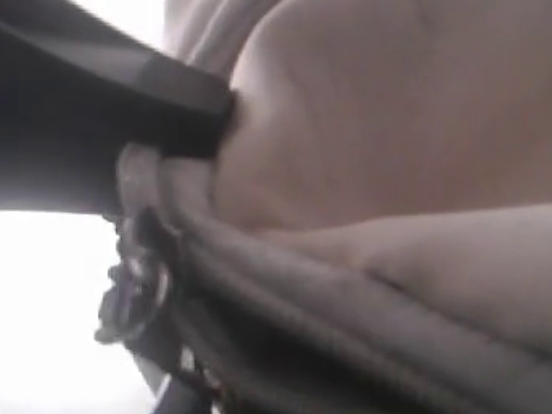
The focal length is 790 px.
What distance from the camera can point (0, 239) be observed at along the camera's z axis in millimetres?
519

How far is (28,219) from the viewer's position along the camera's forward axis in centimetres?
51.6

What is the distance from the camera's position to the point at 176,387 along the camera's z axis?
108 millimetres

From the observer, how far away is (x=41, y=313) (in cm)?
44.0

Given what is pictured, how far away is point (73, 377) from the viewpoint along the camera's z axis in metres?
0.390

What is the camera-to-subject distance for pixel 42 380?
401 millimetres

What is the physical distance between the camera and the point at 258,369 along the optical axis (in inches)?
3.64
